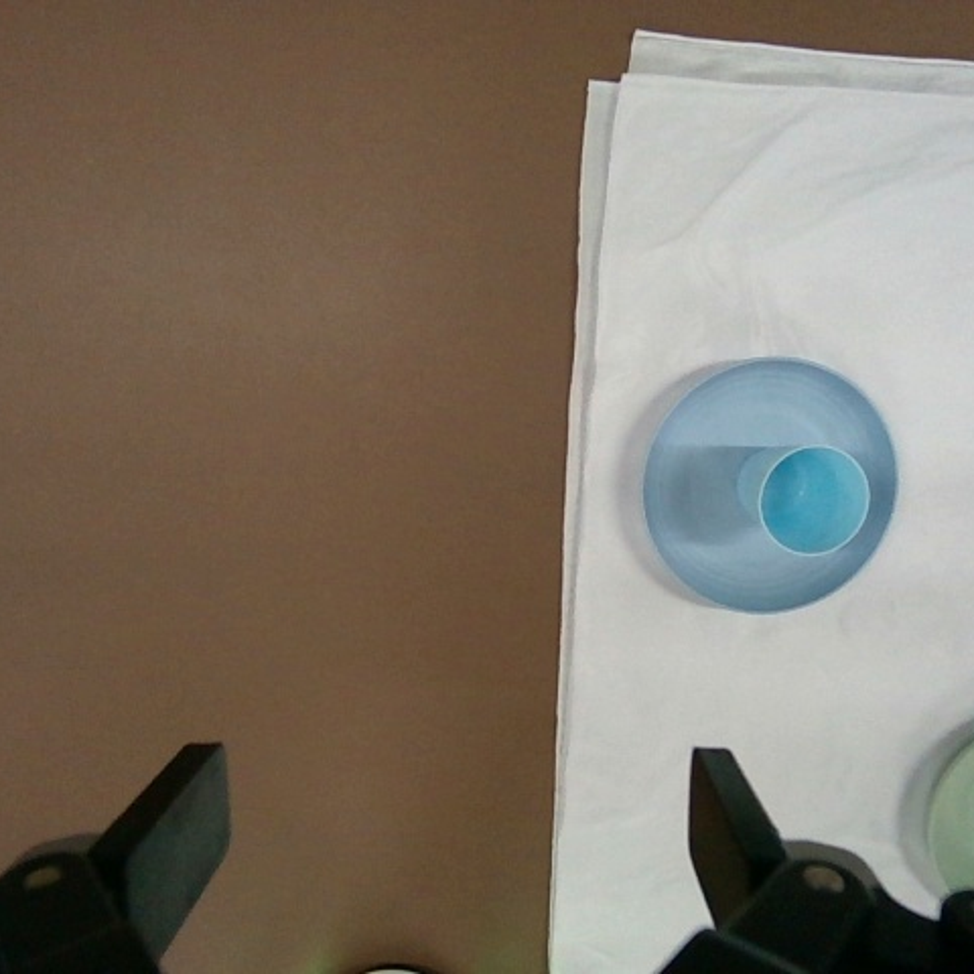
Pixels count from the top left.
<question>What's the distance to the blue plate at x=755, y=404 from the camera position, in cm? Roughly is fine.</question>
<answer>Roughly 61 cm</answer>
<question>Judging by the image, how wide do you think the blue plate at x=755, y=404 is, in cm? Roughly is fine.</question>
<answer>Roughly 20 cm</answer>
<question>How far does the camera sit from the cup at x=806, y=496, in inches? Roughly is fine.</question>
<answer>Roughly 23 in</answer>
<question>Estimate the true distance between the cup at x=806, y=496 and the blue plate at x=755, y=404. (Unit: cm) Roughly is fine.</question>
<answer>Roughly 8 cm</answer>
